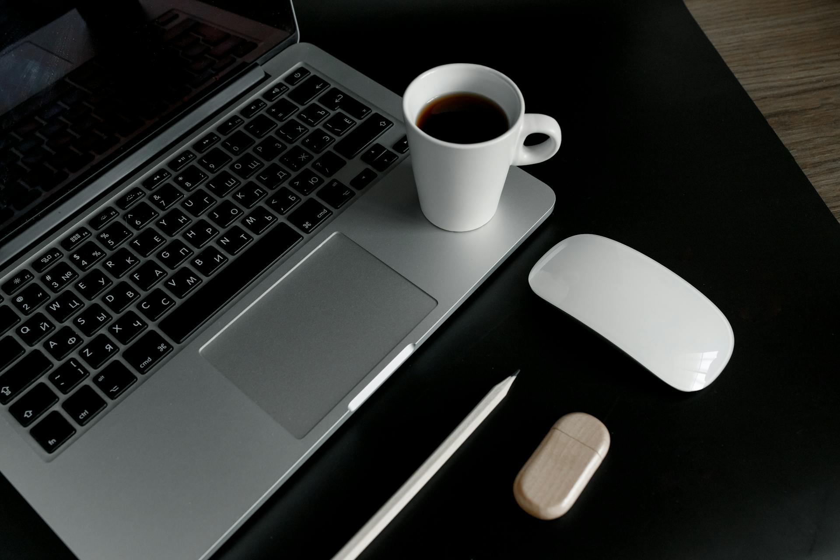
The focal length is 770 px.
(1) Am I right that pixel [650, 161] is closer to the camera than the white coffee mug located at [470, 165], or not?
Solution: no
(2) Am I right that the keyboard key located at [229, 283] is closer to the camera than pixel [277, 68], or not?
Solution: yes
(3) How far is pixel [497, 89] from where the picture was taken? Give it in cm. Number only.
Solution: 37.6
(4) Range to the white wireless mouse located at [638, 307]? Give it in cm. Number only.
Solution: 36.7
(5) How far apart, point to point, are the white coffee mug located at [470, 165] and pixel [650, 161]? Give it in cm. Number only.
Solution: 14.6
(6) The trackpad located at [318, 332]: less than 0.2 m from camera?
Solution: no
